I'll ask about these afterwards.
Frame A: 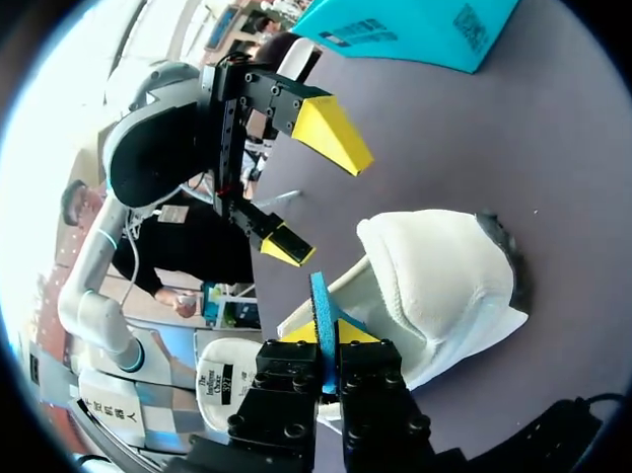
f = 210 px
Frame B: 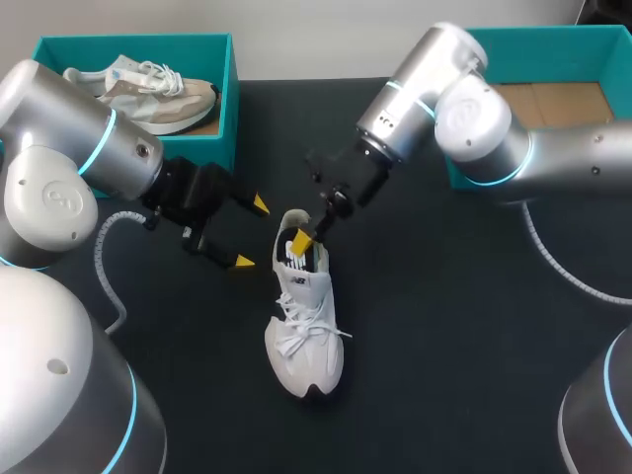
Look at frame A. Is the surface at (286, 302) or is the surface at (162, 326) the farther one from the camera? surface at (162, 326)
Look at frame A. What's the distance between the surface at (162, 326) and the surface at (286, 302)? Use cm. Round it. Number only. 248
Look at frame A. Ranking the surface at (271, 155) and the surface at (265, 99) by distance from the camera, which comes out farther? surface at (271, 155)
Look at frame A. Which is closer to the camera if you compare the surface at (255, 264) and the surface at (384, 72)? surface at (384, 72)
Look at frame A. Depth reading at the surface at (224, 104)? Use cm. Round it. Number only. 11
